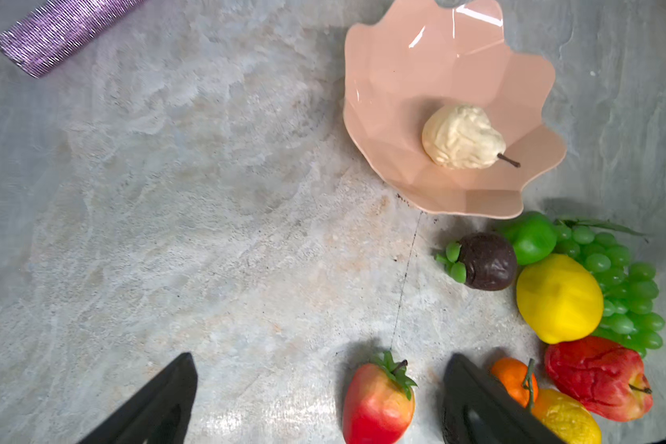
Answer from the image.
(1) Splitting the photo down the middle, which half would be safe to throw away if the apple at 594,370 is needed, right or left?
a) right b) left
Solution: b)
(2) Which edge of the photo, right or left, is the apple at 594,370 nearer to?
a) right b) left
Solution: a)
